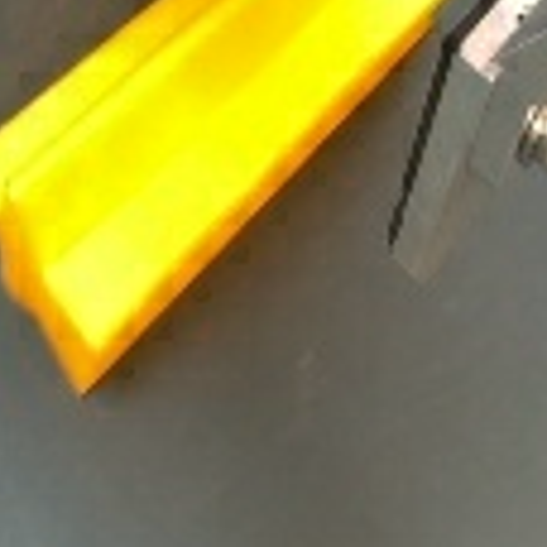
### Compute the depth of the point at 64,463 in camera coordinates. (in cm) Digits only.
18.6

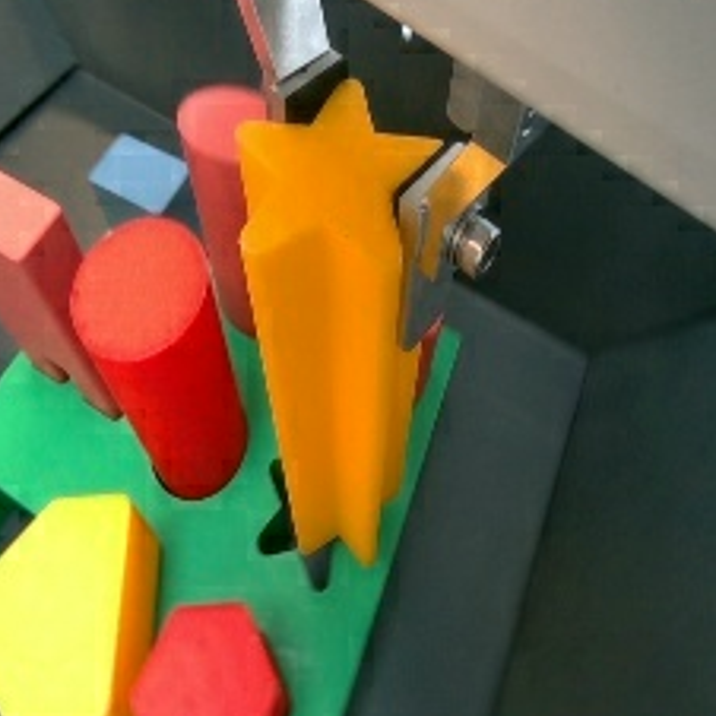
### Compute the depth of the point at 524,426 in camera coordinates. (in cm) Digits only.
33.1

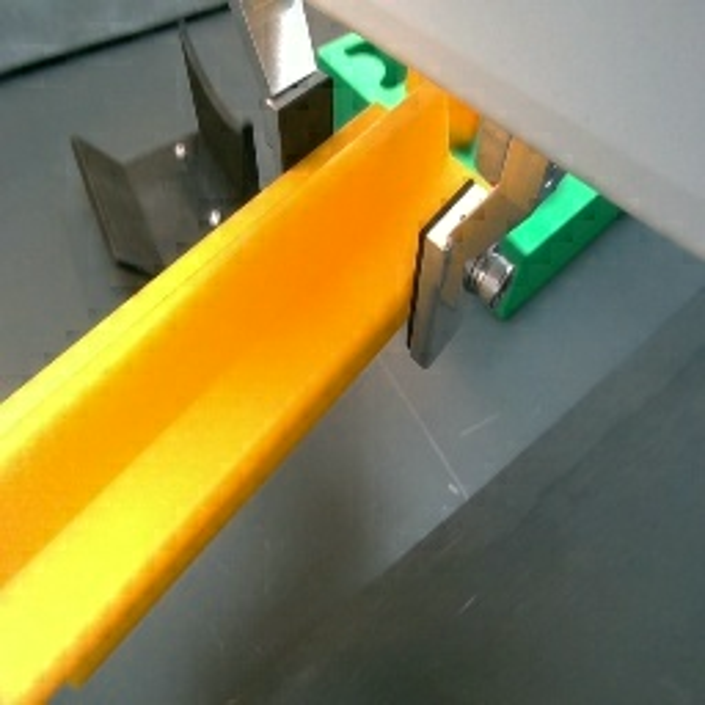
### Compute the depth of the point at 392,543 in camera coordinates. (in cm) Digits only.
23.3

